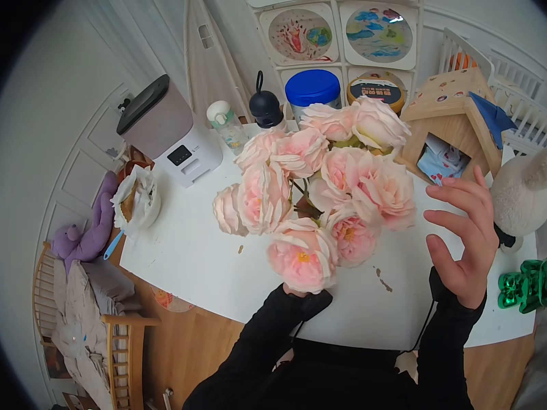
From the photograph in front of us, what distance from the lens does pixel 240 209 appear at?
0.778 ft

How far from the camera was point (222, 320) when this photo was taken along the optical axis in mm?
1233

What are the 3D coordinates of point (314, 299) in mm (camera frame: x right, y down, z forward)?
(68, 162, 327)

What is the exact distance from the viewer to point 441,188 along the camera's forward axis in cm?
12.9

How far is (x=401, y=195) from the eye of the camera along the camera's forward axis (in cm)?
17.4

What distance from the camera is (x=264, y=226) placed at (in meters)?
0.20

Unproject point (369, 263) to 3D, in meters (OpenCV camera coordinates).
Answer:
(0.194, 0.119, 0.385)

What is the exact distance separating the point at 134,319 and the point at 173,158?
5.090 feet

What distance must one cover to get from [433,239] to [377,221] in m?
0.05

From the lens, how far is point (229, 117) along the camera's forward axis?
512 mm

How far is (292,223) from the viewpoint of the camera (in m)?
0.20

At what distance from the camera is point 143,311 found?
1435 millimetres

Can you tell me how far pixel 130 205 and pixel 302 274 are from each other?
59.3 cm

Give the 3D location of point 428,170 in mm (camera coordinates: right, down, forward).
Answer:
(338, -83, 365)

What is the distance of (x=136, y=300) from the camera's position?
1530mm

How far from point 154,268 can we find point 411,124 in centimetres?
81.2
